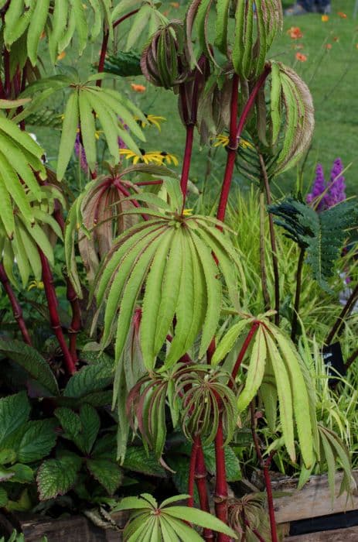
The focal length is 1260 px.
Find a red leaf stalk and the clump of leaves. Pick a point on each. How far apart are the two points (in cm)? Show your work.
Red leaf stalk: at (236, 136), depth ≈ 177.8 cm
Clump of leaves: at (166, 279), depth ≈ 162.3 cm
Offset in the image plane ≈ 22.3 cm
Depth offset = 177.8 - 162.3 = 15.5 cm
Distance = √(offset in the image plane² + depth offset²) = √(22.3² + 15.5²) = 27.2 cm
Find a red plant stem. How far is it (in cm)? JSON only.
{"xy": [272, 239], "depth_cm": 238.6}
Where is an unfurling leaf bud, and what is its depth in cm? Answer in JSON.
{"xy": [165, 56], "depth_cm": 181.5}
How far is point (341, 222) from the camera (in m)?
2.17
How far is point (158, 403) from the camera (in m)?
1.77
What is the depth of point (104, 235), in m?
1.93
